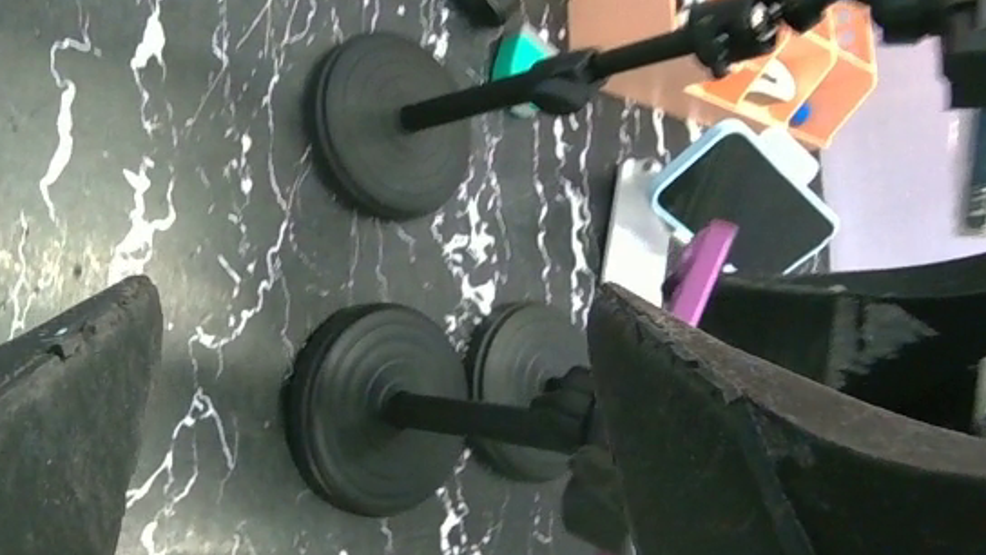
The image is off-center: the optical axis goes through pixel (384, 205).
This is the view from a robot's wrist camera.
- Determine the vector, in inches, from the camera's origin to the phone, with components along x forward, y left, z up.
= 20.0, -8.6, 0.5
